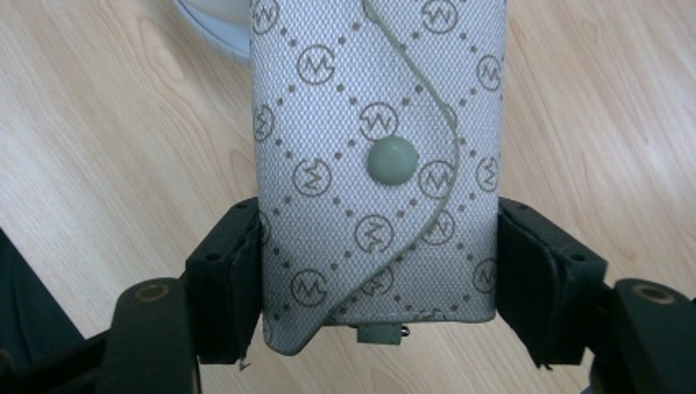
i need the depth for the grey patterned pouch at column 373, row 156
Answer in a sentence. The camera is 7.8 centimetres from the grey patterned pouch at column 373, row 156.
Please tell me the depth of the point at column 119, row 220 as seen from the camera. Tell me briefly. Roughly 21.7 centimetres from the viewpoint.
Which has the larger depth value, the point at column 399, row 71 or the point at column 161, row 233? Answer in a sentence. The point at column 161, row 233 is further.
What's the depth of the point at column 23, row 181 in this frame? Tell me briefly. Somewhere near 20.8 centimetres.
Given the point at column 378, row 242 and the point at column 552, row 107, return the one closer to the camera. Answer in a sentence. The point at column 378, row 242 is closer.
